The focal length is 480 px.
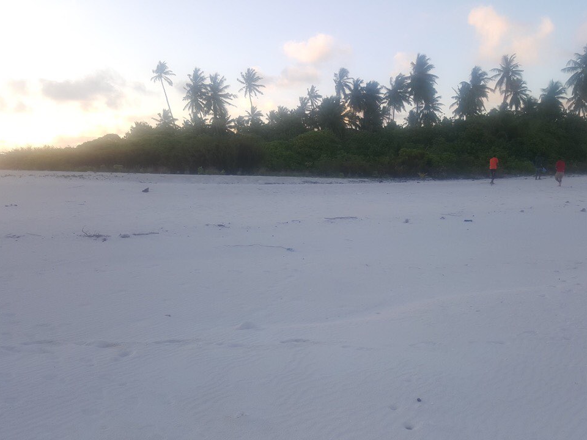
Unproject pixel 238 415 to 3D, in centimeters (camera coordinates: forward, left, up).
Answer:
(303, 34, -123)

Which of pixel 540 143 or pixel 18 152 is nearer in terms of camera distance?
pixel 18 152

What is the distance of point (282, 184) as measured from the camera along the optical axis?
19808 mm

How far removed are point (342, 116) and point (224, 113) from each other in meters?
13.6

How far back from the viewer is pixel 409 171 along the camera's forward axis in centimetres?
2552

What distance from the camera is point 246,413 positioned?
3053 millimetres

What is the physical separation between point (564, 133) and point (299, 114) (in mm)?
23636

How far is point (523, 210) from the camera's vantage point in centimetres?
1206

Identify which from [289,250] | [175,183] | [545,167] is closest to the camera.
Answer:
[289,250]

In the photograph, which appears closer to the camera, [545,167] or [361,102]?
[545,167]

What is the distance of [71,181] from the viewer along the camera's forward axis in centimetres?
1684

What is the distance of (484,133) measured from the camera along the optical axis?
37561mm

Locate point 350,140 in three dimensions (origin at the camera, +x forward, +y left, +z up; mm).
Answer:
(39904, -4815, 6717)

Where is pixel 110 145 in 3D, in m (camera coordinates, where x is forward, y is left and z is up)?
(28.59, 10.57, 4.31)

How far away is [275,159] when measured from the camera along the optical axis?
31427 millimetres

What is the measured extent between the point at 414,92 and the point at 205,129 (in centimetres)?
2103

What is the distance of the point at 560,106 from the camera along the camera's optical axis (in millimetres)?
41927

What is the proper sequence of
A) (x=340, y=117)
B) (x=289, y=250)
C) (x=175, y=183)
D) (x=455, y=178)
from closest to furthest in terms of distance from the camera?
(x=289, y=250), (x=175, y=183), (x=455, y=178), (x=340, y=117)

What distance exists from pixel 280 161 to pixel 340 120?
556 inches

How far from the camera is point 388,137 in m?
40.2

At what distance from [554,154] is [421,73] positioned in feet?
52.5

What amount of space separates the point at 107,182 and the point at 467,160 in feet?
72.7

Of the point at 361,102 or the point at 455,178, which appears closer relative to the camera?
the point at 455,178
